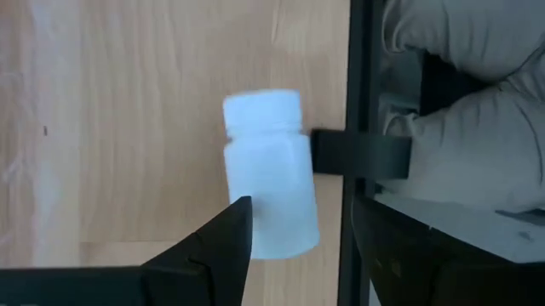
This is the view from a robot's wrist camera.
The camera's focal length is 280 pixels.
In this wrist-cam shot, is the white bottle seen at (267, 150) on the left or the right side of the fingers? -> left
Going by the picture from the wrist, should the gripper shift up or shift down to point at the white bottle seen at (267, 150)? -> up
